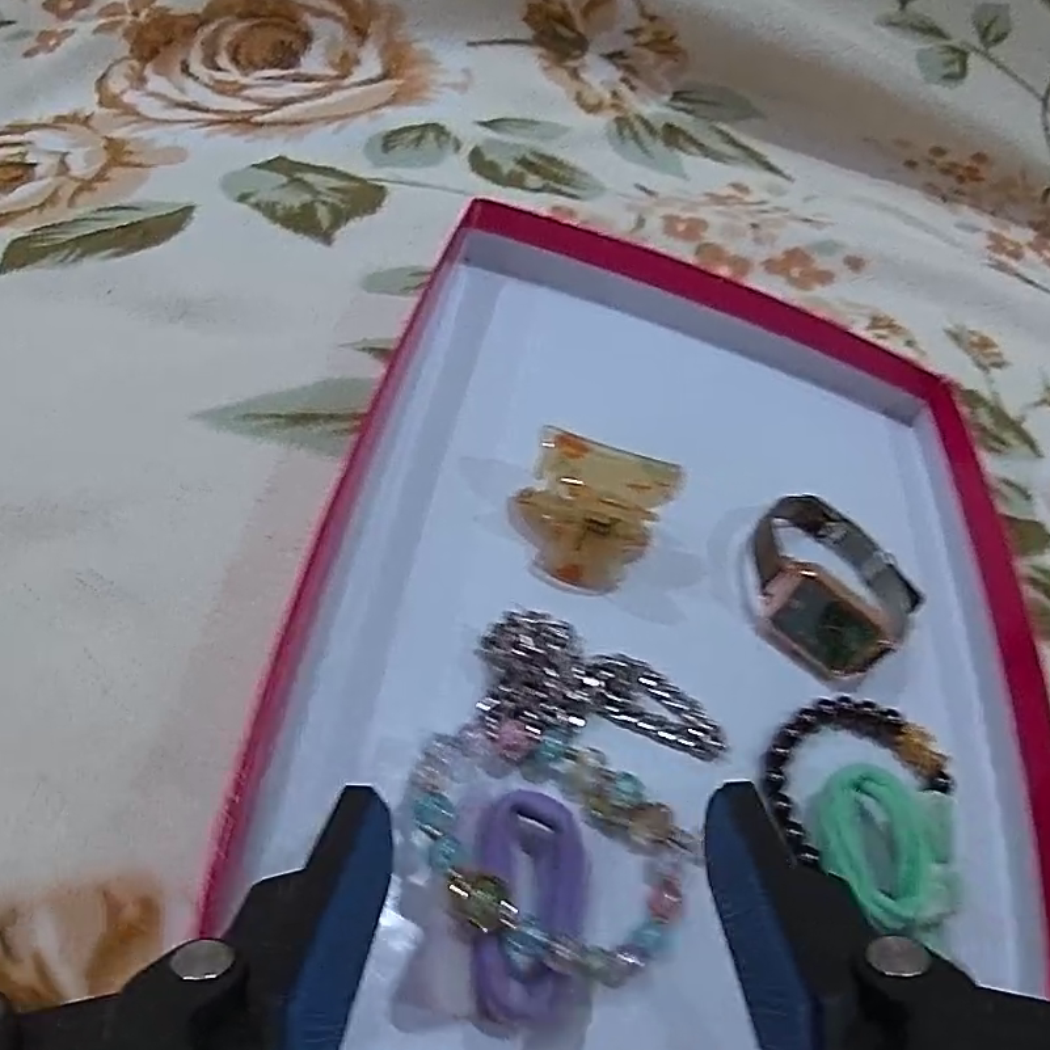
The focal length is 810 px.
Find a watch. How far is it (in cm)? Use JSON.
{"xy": [826, 594], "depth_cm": 21.7}
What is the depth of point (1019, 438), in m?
0.34
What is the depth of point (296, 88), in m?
0.36
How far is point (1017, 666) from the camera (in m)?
0.23
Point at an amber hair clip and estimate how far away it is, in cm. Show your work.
Position in the image: (595, 509)
Edges: (555, 581), (617, 448)
Span in the image = sqrt((617 - 555)**2 + (581 - 448)**2) = 147 px
Real span ~ 4.0 cm
Distance from the camera = focal length * real span / span in the image = 810 * 4.0 / 147 = 22.0 cm
